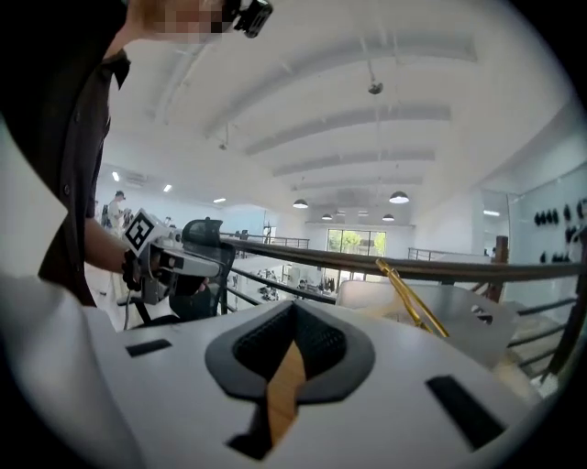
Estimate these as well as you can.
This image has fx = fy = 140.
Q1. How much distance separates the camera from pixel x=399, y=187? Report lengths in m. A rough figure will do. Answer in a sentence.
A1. Along the camera's viewing axis, pixel x=399, y=187 is 4.23 m out.

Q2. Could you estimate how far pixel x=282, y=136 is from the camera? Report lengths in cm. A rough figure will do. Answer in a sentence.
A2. The range from the camera to pixel x=282, y=136 is 322 cm.

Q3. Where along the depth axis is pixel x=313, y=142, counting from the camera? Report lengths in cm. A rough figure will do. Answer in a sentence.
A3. Pixel x=313, y=142 is at a depth of 340 cm.

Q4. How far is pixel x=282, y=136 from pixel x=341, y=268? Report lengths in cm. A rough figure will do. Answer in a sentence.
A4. The Euclidean distance from pixel x=282, y=136 to pixel x=341, y=268 measures 379 cm.

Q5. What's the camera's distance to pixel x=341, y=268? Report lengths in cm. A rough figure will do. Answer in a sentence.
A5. The z-distance from the camera to pixel x=341, y=268 is 58 cm.

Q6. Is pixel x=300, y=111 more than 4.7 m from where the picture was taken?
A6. nope

